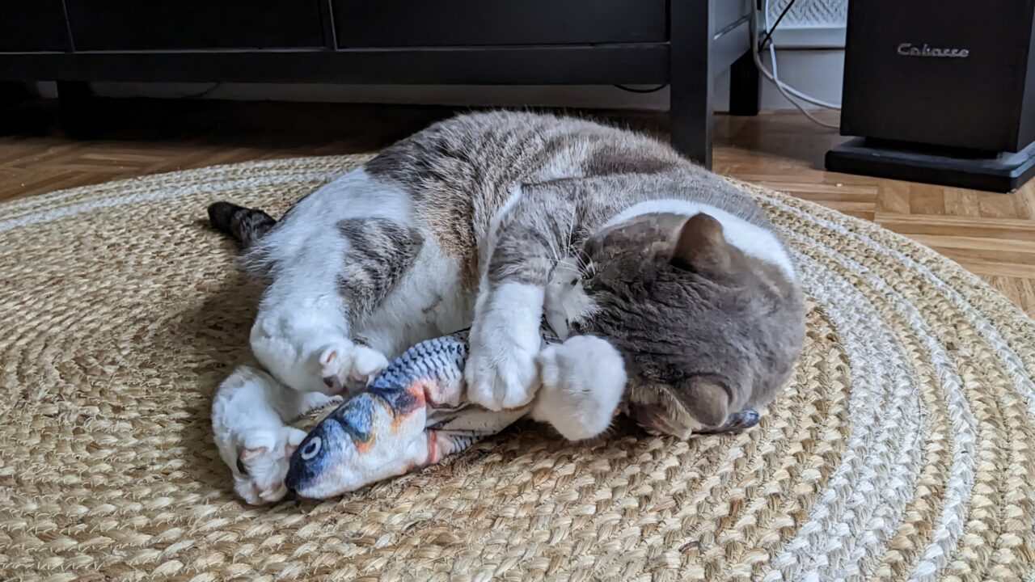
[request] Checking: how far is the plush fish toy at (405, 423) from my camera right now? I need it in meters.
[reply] 0.672
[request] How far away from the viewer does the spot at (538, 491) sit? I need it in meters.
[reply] 0.703
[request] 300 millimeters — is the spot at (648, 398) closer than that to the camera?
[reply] no
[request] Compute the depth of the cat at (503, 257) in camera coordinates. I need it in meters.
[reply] 0.760
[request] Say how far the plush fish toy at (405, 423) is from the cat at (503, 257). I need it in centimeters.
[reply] 14.1
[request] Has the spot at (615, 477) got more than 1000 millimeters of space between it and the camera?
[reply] no
